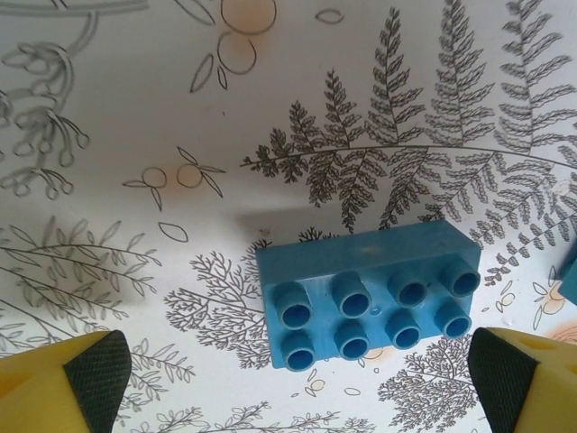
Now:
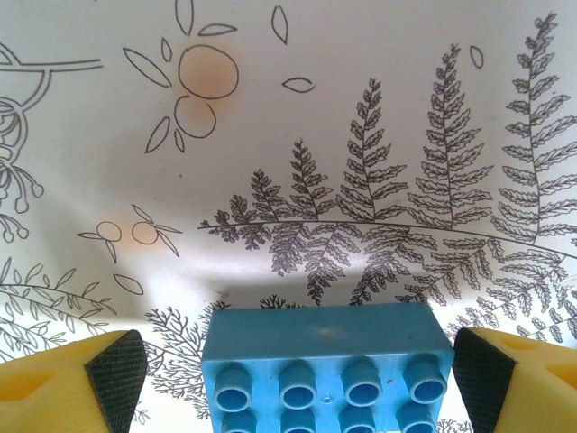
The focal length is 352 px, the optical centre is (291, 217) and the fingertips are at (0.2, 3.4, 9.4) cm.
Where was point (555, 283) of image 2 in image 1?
[547, 190]
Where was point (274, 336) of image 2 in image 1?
[322, 259]
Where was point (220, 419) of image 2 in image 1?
[279, 346]
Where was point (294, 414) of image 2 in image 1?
[349, 328]
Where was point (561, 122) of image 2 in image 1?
[546, 39]
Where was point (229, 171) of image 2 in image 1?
[269, 105]
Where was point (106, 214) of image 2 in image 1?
[152, 159]
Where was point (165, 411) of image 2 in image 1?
[210, 365]
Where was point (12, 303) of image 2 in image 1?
[55, 266]
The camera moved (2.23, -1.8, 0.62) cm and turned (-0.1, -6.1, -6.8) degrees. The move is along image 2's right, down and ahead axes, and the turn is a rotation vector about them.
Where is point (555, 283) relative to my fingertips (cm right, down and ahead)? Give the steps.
Same point in image 1: (547, 190)
Lens distortion: small
With the camera's turn undone = (547, 190) rotated by (0.1, 6.1, 6.8) degrees = (611, 223)
Shift in y = 223 - 283 = -60 px
Pixels from centre = 223 - 217 = 6 px
Depth = (focal length * move down - pixels from centre * move ahead) / shift = (352 * (-1.8) - 6 * 0.62) / (-60) = (-633.6 - 3.72) / (-60) = -637.32 / (-60) = 10.6 cm
Right of the camera ≈ 8.1 cm
Down from the camera ≈ 2.0 cm
Offset = (right, down, depth) - fingertips = (8.1, 2.0, 10.6) - (0.2, 3.4, 9.4) = (7.9, -1.4, 1.2) cm
Is that point where the fingertips would close? no
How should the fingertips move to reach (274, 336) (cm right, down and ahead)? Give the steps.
Same point in image 1: (322, 259)
Lens distortion: small
With the camera's turn undone = (322, 259) rotated by (0.1, 6.1, 6.8) degrees = (355, 265)
Shift in x = 355 - 274 = 81 px
Pixels from centre = 355 - 291 = 64 px
Depth = (focal length * move right - pixels from centre * move ahead) / shift = (352 * 2.23 - 64 * 0.62) / 81 = (784.96 - 39.68) / 81 = 745.28 / 81 = 9.2 cm
Right of the camera = (x - centre x) * depth / focal length = (274 - 291) * 9.2 / 352 = -0.4 cm
Down from the camera = (y - centre y) * depth / focal length = (336 - 217) * 9.2 / 352 = 3.1 cm
Offset = (right, down, depth) - fingertips = (-0.4, 3.1, 9.2) - (0.2, 3.4, 9.4) = (-0.6, -0.3, -0.2) cm
Is that point where the fingertips would close? yes
